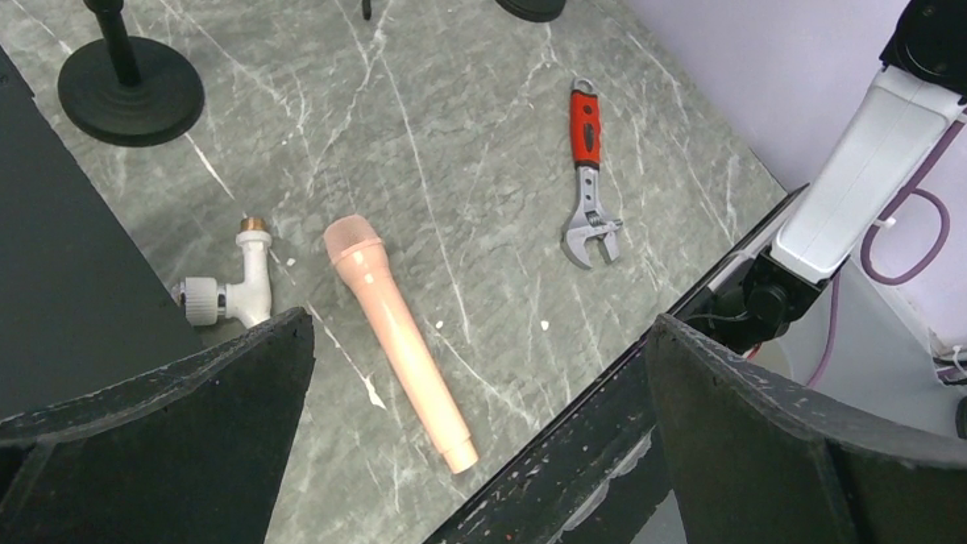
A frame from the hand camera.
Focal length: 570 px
[request] Along the approach axis only, how far from the fingertips to the microphone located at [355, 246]?
[reply] In the gripper's forward direction, the gap from the tips to the microphone measures 0.223 m.
[request] Is the microphone rightward of where the gripper currently is? True or false?
[reply] false
